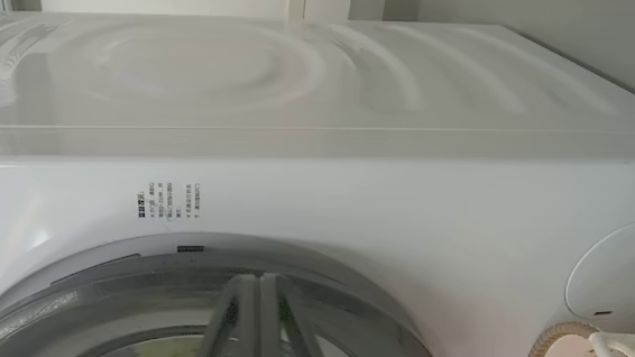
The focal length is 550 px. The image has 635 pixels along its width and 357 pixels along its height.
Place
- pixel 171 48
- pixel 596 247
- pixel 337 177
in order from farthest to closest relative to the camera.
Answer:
pixel 171 48, pixel 596 247, pixel 337 177

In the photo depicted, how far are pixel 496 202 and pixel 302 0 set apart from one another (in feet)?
2.351

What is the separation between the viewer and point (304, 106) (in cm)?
46.3

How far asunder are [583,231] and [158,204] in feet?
1.054

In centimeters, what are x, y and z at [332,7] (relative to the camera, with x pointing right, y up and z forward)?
(2.7, 32.9, 108.7)

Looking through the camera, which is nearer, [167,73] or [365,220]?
[365,220]

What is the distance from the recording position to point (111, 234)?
1.218 feet

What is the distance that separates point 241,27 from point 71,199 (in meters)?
0.374

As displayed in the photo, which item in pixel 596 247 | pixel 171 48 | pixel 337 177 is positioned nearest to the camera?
pixel 337 177

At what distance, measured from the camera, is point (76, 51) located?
548mm

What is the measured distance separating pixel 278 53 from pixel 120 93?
188 millimetres

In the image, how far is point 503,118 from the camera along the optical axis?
47.4 centimetres

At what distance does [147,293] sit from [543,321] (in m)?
0.339

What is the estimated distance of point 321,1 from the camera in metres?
1.078

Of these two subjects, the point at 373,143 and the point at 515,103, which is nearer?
the point at 373,143

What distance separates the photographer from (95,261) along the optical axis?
0.373 metres

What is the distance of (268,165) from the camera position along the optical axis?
374mm

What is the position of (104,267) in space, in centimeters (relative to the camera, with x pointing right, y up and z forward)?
(-14.8, -6.3, 36.7)

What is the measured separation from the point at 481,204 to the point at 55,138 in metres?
0.311

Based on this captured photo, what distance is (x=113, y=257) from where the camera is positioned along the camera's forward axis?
37.5cm

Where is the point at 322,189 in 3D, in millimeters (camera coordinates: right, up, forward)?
(3, -8, 384)

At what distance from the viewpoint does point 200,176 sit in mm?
365
